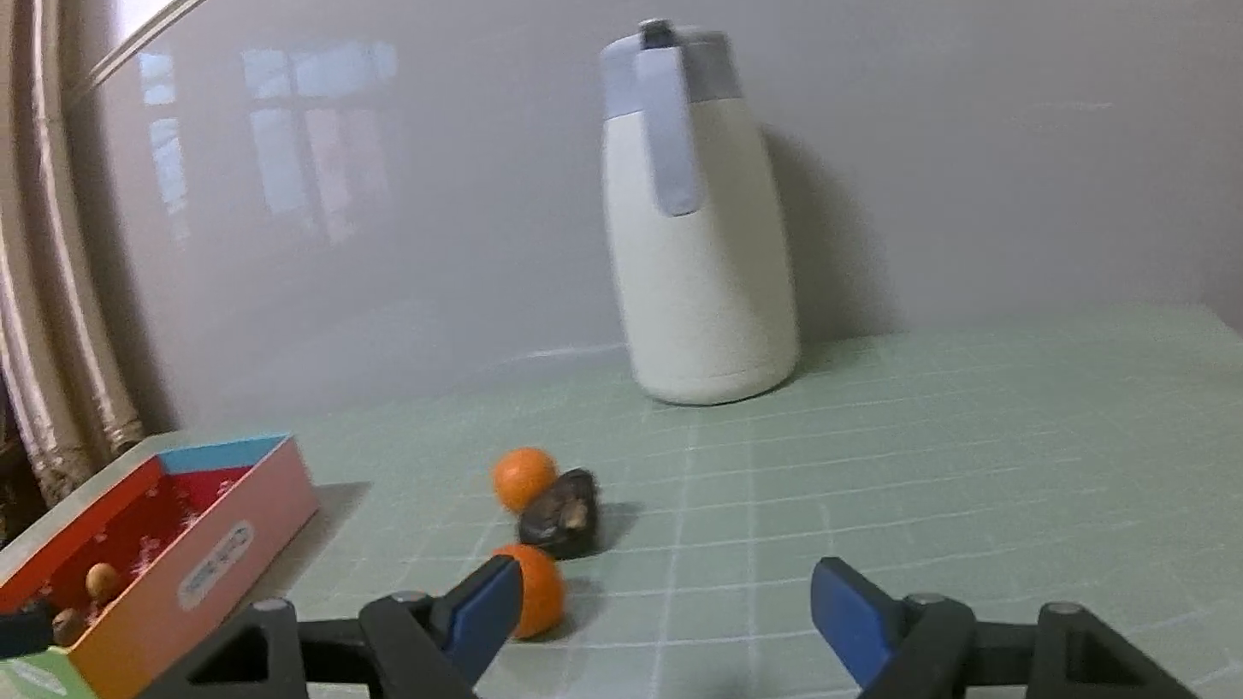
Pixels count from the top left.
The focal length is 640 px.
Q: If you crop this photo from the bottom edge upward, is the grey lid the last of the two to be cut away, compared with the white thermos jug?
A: yes
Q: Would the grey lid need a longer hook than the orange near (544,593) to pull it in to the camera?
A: yes
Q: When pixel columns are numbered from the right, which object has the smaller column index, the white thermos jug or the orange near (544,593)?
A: the white thermos jug
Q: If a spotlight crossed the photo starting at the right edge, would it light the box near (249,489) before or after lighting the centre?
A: after
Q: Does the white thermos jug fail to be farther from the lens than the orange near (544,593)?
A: no
